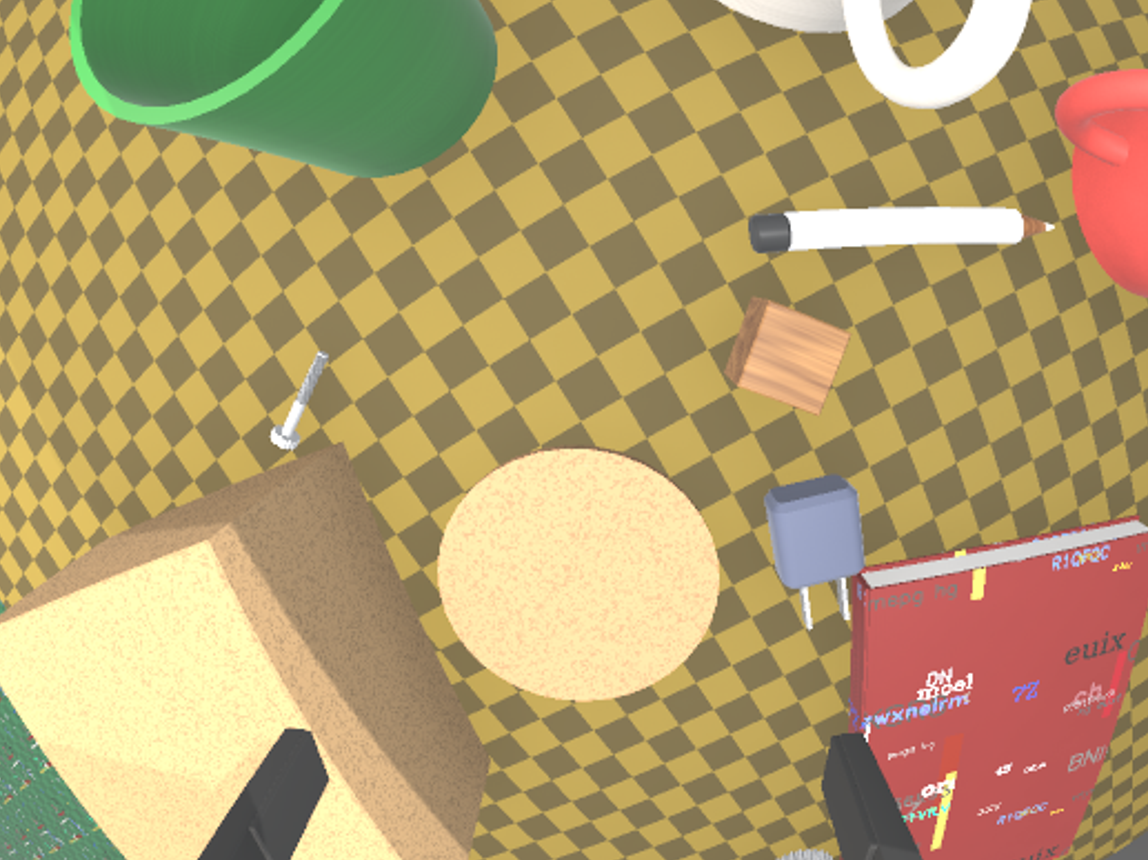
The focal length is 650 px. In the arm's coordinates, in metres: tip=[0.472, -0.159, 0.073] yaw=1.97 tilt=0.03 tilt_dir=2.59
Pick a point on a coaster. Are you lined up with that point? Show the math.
Coaster: at (578, 572)
Spot straight below the gripper: (584, 563)
Error right in the picture ≈ -0.002 m
Error up in the picture ≈ -0.002 m
Picture right, in the arm's axes = (cos(yaw), sin(yaw)) = (cos(1.97), sin(1.97)) = (-0.389, 0.921)
Picture up, in the arm's axes = (-sin(yaw), cos(yaw)) = (-0.921, -0.389)
Move = error right × picture right + error up × picture up = -0.002 × (-0.389, 0.921) + (-0.002) × (-0.921, -0.389) = (0.003, -0.001) m
Goal = tip + move = (0.472, -0.159) + (0.003, -0.001) = (0.475, -0.160) m
Distance to move = √(0.003² + (-0.001)²) = 0.003 m
Lined up (within 0.02 m)? 0.003 < 0.02, so yes
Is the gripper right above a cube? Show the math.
Cube: at (787, 356)
Spot straight below the gripper: (584, 563)
Error right in the picture ≈ 0.055 m
Error up in the picture ≈ 0.066 m
Picture right, in the arm's axes = (cos(yaw), sin(yaw)) = (cos(1.97), sin(1.97)) = (-0.389, 0.921)
Picture up, in the arm's axes = (-sin(yaw), cos(yaw)) = (-0.921, -0.389)
Move = error right × picture right + error up × picture up = 0.055 × (-0.389, 0.921) + 0.066 × (-0.921, -0.389) = (-0.082, 0.025) m
Goal = tip + move = (0.472, -0.159) + (-0.082, 0.025) = (0.390, -0.134) m
Distance to move = √((-0.082)² + 0.025²) = 0.086 m
Lined up (within 0.02 m)? 0.086 ≥ 0.02, so no
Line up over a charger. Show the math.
Charger: at (816, 536)
Spot straight below the gripper: (584, 563)
Error right in the picture ≈ 0.068 m
Error up in the picture ≈ 0.014 m
Picture right, in the arm's axes = (cos(yaw), sin(yaw)) = (cos(1.97), sin(1.97)) = (-0.389, 0.921)
Picture up, in the arm's axes = (-sin(yaw), cos(yaw)) = (-0.921, -0.389)
Move = error right × picture right + error up × picture up = 0.068 × (-0.389, 0.921) + 0.014 × (-0.921, -0.389) = (-0.039, 0.057) m
Goal = tip + move = (0.472, -0.159) + (-0.039, 0.057) = (0.433, -0.102) m
Distance to move = √((-0.039)² + 0.057²) = 0.069 m
Lined up before the move (within 0.02 m)? 0.069 ≥ 0.02, so no
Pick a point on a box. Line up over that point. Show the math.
Box: at (243, 665)
Spot straight below the gripper: (584, 563)
Error right in the picture ≈ -0.074 m
Error up in the picture ≈ 0.012 m, after correcting for the viewing angle (in raw pixels, the point is below the landing spot)
Picture right, in the arm's axes = (cos(yaw), sin(yaw)) = (cos(1.97), sin(1.97)) = (-0.389, 0.921)
Picture up, in the arm's axes = (-sin(yaw), cos(yaw)) = (-0.921, -0.389)
Move = error right × picture right + error up × picture up = -0.074 × (-0.389, 0.921) + 0.012 × (-0.921, -0.389) = (0.018, -0.073) m
Goal = tip + move = (0.472, -0.159) + (0.018, -0.073) = (0.490, -0.232) m
Distance to move = √(0.018² + (-0.073)²) = 0.075 m
Lined up before the move (within 0.02 m)? 0.075 ≥ 0.02, so no
